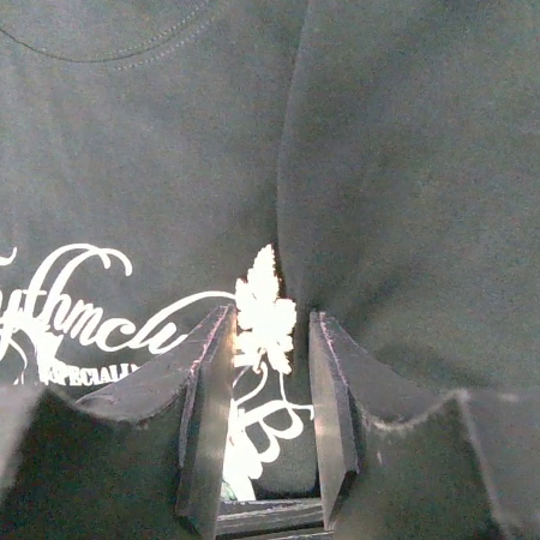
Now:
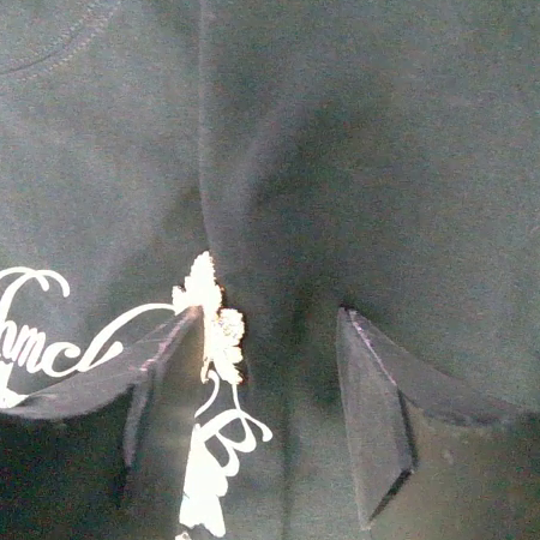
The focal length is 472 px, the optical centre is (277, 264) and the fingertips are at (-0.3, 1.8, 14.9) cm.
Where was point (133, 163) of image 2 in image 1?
[215, 156]
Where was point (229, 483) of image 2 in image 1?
[264, 468]
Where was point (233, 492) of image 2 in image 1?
[267, 476]
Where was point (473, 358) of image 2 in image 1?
[513, 364]
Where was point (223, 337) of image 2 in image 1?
[277, 326]
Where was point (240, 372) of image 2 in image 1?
[289, 362]
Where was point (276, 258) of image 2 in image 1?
[340, 256]
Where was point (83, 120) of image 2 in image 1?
[172, 112]
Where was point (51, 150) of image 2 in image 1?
[134, 137]
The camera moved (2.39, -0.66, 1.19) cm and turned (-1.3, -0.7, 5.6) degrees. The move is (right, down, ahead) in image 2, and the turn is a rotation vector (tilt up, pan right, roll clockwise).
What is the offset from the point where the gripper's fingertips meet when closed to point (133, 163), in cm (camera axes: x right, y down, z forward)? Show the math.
Match in image 1: (215, 156)
Lens distortion: small
Corrected for the turn = (215, 156) rotated by (1.3, 0.7, -5.6) degrees = (210, 151)
Parallax in x = 210 − 133 = 77 px
Pixels from centre = 210 − 277 = -67 px
Depth = (focal length × move right − pixels from centre × move ahead) / parallax = (472 × 2.39 − (-67) × 1.19) / 77 = (1128.08 − (-79.73)) / 77 = 1207.81 / 77 = 15.7 cm
Right of the camera = (x − centre x) × depth / focal length = (133 − 277) × 15.7 / 472 = -4.8 cm
Down from the camera = (y − centre y) × depth / focal length = (163 − 264) × 15.7 / 472 = -3.4 cm
Offset = (right, down, depth) − fingertips = (-4.8, -3.4, 15.7) − (-0.3, 1.8, 14.9) = (-4.5, -5.2, 0.8) cm
Would the fingertips close on that exact spot? no
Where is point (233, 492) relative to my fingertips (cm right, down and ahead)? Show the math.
Match in image 1: (267, 476)
Lens distortion: small
Corrected for the turn = (267, 476) rotated by (1.3, 0.7, -5.6) degrees = (293, 463)
Parallax in x = 293 − 233 = 60 px
Pixels from centre = 293 − 277 = 16 px
Depth = (focal length × move right − pixels from centre × move ahead) / parallax = (472 × 2.39 − 16 × 1.19) / 60 = (1128.08 − 19.04) / 60 = 1109.04 / 60 = 18.5 cm
Right of the camera = (x − centre x) × depth / focal length = (233 − 277) × 18.5 / 472 = -1.7 cm
Down from the camera = (y − centre y) × depth / focal length = (492 − 264) × 18.5 / 472 = 8.9 cm
Offset = (right, down, depth) − fingertips = (-1.7, 8.9, 18.5) − (-0.3, 1.8, 14.9) = (-1.4, 7.1, 3.6) cm
Would the fingertips close on that exact spot? no
